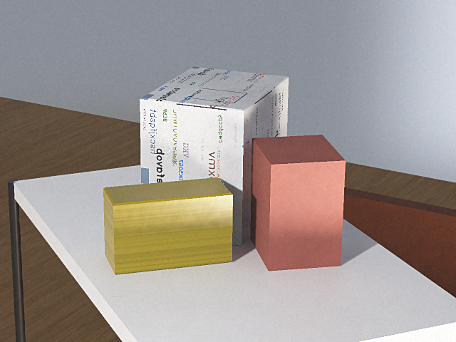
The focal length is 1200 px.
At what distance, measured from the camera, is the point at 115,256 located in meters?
0.78

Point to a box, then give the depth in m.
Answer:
(211, 131), 0.810 m

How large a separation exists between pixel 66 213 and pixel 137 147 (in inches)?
203.71

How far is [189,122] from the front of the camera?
2.669 feet

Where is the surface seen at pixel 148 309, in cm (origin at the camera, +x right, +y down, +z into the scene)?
(-4.9, 8.5, 73.5)

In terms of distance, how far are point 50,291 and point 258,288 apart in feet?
12.28

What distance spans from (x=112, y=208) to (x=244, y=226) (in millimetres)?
105

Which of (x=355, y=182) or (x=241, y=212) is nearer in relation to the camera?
(x=241, y=212)

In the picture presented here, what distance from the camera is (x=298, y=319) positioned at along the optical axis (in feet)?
2.38

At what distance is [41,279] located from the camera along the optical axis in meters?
4.52

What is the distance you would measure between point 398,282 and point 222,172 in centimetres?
14.0

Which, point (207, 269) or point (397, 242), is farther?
point (397, 242)

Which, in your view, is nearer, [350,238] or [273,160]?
[273,160]

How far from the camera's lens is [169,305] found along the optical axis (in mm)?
741

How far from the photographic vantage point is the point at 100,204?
35.54 inches

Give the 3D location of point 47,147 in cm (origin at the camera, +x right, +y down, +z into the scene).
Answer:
(-90.8, -12.0, 603.0)

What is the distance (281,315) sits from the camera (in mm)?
729

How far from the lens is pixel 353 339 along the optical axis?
70.0cm
